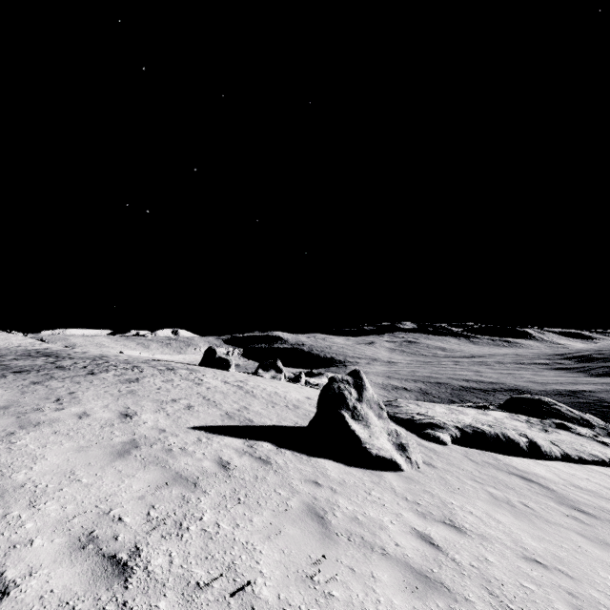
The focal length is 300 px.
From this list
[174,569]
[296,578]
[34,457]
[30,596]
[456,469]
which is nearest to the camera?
[30,596]

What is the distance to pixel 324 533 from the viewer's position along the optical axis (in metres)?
4.94

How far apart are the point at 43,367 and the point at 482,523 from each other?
1912cm

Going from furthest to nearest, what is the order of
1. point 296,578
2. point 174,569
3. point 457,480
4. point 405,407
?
point 405,407
point 457,480
point 296,578
point 174,569

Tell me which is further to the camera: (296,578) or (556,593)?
(556,593)

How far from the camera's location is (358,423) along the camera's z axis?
1010 centimetres

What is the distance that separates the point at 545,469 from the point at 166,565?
52.0 feet

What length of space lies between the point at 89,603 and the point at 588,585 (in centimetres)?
747

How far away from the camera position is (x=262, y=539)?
4.44 m

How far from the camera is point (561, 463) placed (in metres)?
15.3

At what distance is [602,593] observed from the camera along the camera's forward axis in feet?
16.5

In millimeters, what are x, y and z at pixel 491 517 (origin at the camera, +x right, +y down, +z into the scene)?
(4291, 4883, 7023)

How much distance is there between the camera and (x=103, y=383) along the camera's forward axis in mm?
12242

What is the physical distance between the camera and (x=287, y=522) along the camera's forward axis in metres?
5.00

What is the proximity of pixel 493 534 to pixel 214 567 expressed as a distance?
5.70 meters

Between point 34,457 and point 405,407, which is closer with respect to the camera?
point 34,457

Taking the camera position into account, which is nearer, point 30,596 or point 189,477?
point 30,596

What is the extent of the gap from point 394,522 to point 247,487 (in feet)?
9.39

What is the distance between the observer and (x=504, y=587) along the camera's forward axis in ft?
15.0

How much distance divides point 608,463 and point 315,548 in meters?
21.4

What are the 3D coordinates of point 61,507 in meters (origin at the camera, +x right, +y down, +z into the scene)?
(-3.35, 2.79, 4.20)

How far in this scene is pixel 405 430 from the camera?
15.0 m

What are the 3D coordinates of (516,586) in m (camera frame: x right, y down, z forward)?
(3.23, 4.31, 4.67)
